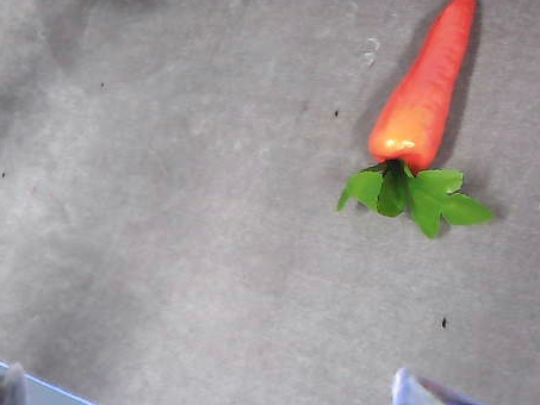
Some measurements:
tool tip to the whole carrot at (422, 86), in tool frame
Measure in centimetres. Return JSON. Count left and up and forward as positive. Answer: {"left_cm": -12.9, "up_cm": 6.4, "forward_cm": 23.8}
